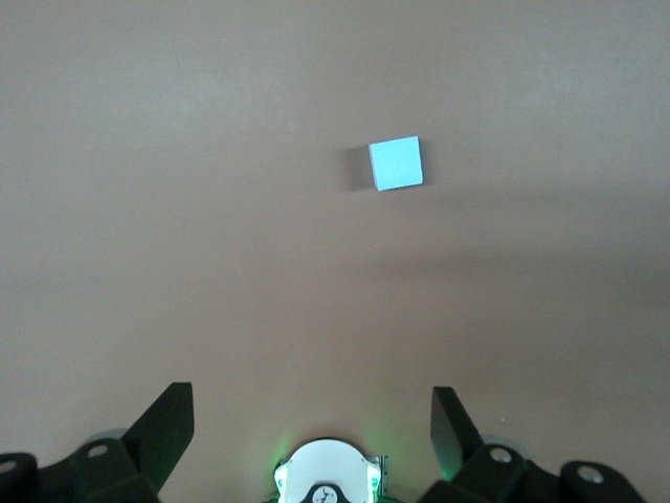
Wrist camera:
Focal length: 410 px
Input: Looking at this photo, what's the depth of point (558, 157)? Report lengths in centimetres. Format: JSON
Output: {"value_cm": 58.3}
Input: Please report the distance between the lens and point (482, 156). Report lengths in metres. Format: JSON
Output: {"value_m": 0.583}
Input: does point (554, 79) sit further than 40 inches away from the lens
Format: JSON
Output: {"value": false}
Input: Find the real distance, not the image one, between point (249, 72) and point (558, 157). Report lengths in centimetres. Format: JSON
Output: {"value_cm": 45.4}
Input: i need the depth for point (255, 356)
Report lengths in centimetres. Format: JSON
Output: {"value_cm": 66.1}
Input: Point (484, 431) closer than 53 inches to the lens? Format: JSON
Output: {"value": true}
